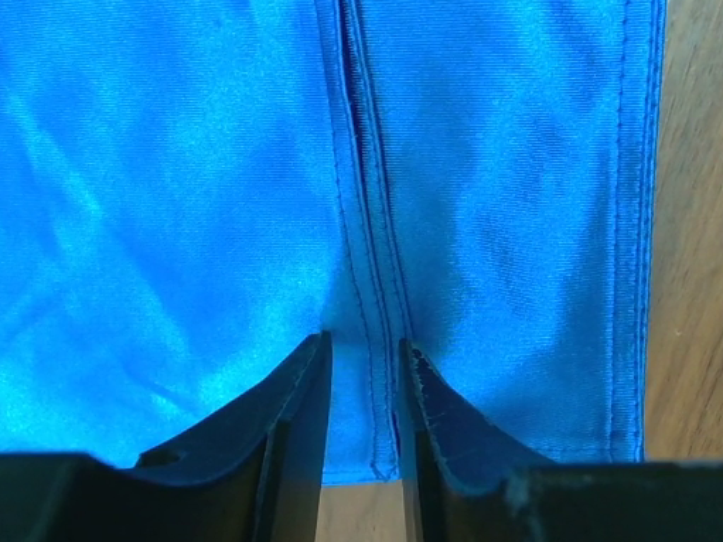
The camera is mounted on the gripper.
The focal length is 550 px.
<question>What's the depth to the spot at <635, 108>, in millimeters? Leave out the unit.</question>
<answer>119</answer>
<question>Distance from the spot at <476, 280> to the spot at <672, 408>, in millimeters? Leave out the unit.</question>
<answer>70</answer>
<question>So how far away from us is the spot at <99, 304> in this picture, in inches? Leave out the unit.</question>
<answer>6.7</answer>
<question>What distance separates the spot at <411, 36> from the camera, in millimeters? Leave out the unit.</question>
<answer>123</answer>
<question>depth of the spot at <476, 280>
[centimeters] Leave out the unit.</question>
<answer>14.2</answer>
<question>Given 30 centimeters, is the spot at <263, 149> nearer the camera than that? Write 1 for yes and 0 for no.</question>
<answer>1</answer>
